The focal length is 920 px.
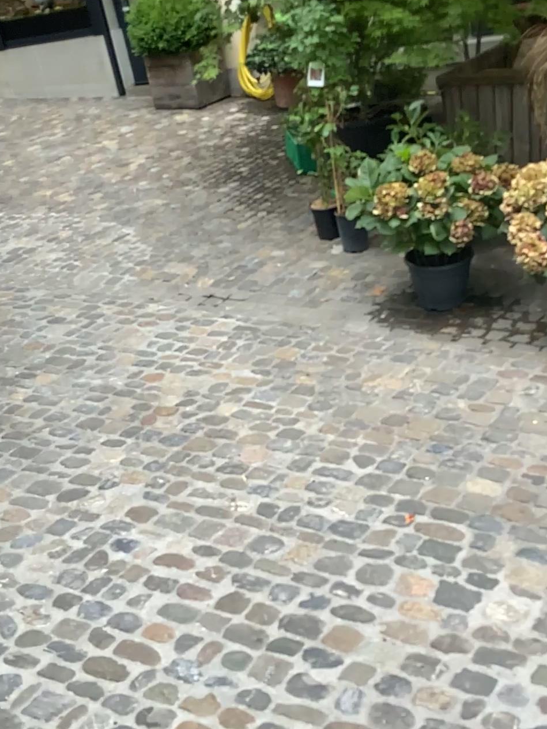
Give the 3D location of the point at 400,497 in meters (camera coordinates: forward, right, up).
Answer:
(2.76, 0.39, -0.40)

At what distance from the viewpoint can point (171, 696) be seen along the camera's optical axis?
214cm

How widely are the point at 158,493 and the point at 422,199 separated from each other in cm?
172

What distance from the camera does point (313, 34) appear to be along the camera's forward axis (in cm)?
478

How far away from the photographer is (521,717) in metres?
1.92

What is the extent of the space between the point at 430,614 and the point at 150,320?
257 centimetres

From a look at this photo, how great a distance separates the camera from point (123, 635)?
7.78 ft

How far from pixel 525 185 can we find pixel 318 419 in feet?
3.81

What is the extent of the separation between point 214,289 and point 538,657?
3.03 meters

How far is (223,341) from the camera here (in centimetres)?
411

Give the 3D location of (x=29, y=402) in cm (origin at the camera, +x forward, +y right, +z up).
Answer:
(381, -100, -16)

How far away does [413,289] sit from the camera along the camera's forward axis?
13.4 ft

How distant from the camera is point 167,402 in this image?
11.9 ft

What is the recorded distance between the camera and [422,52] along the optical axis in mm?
4692

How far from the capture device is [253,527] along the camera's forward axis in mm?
2737

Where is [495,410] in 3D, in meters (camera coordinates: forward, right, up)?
(3.16, 0.77, -0.16)

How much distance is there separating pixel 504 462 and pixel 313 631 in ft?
3.00
